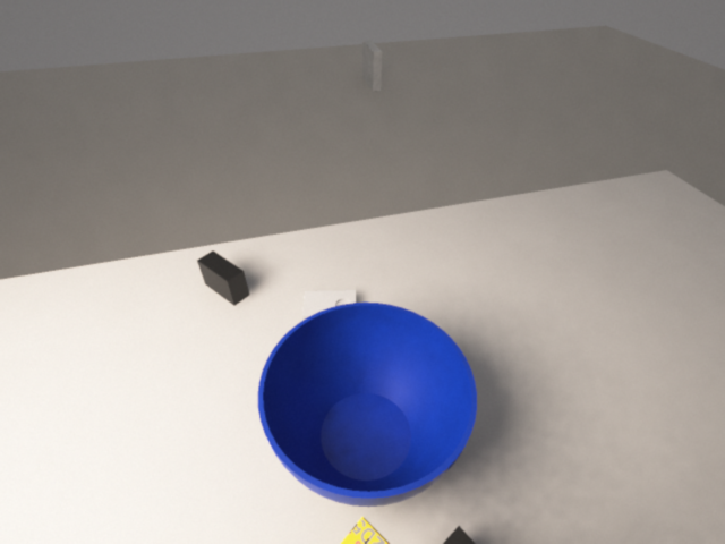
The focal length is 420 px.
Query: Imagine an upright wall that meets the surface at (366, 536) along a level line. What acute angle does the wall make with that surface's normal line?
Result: 0 degrees.
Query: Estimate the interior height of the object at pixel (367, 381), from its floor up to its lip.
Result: 10 centimeters.
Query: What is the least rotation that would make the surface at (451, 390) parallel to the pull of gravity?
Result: 19 degrees.
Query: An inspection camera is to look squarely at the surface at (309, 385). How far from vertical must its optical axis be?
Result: 58 degrees.
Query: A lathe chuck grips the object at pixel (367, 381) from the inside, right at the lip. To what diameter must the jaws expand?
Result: 18 centimeters.
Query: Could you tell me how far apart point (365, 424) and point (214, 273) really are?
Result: 27 centimeters.
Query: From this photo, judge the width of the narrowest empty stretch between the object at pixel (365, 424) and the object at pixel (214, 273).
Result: 16 centimeters.
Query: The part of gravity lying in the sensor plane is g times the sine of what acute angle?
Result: 47 degrees.
